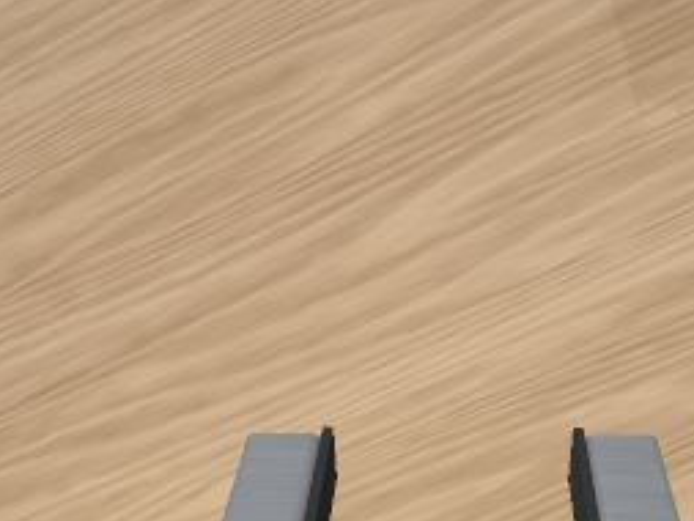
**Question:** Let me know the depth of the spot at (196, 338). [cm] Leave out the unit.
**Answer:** 32.0

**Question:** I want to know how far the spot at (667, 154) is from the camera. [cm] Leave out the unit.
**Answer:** 26.4

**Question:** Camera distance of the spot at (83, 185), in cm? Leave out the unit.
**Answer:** 32.0

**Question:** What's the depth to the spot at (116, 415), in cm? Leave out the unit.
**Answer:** 33.4

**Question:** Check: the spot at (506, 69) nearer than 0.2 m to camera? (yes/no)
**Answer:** no

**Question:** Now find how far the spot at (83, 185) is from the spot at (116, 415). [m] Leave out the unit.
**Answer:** 0.085

